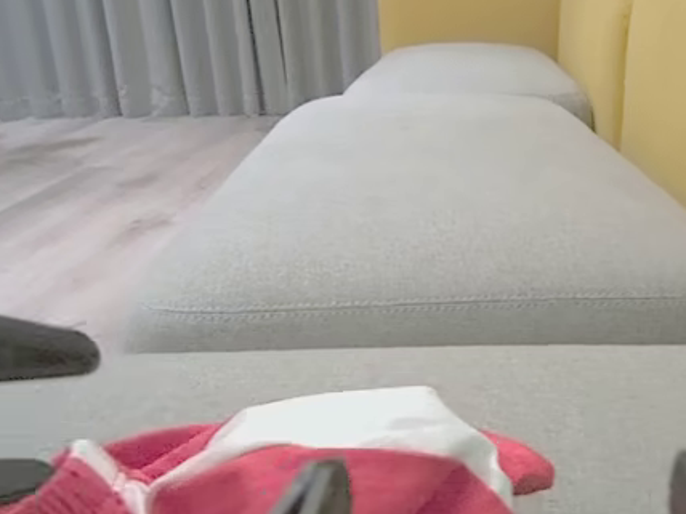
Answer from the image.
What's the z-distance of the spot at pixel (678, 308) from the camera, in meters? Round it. 0.63 meters
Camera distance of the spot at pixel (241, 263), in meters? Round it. 0.70 meters
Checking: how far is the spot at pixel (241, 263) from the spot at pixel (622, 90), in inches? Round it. 46 inches
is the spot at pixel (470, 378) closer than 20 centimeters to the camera no
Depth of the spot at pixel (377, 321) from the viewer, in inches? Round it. 25 inches
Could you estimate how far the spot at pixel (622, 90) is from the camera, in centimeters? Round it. 161 centimeters
